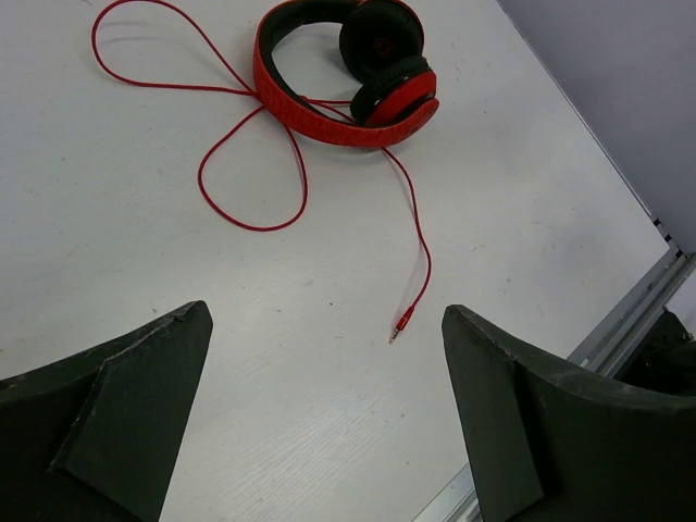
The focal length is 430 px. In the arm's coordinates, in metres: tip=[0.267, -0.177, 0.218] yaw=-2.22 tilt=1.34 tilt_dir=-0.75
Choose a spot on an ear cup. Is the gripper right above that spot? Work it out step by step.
Ear cup: at (399, 73)
Spot straight below the gripper: (224, 391)
Gap right in the image ≈ 0.110 m
Gap up in the image ≈ 0.280 m
Image right, in the arm's axes = (cos(yaw), sin(yaw)) = (cos(-2.22), sin(-2.22)) = (-0.605, -0.797)
Image up, in the arm's axes = (-sin(yaw), cos(yaw)) = (0.797, -0.605)
Move = gap right × image right + gap up × image up = 0.110 × (-0.605, -0.797) + 0.280 × (0.797, -0.605) = (0.157, -0.257) m
Goal = tip + move = (0.267, -0.177) + (0.157, -0.257) = (0.424, -0.434) m
Distance to move = √(0.157² + (-0.257)²) = 0.301 m
Lined up (within 0.02 m)? 0.301 ≥ 0.02, so no
